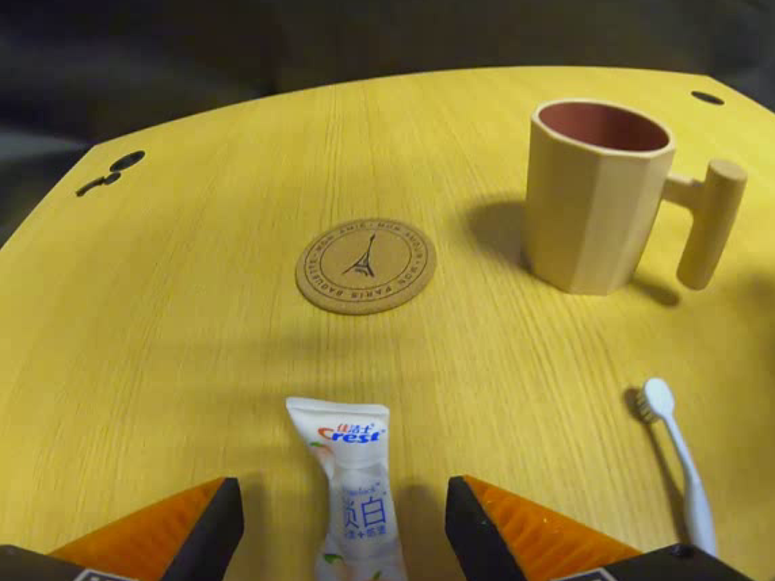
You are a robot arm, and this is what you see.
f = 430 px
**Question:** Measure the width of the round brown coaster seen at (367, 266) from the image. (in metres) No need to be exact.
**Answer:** 0.09 metres

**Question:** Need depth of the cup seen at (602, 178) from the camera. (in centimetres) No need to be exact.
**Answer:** 16 centimetres

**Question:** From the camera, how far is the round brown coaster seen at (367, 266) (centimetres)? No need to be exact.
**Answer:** 27 centimetres

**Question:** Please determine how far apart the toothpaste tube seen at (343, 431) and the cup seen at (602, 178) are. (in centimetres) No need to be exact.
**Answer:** 17 centimetres

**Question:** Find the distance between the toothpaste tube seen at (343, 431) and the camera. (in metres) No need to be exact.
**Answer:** 0.17 metres

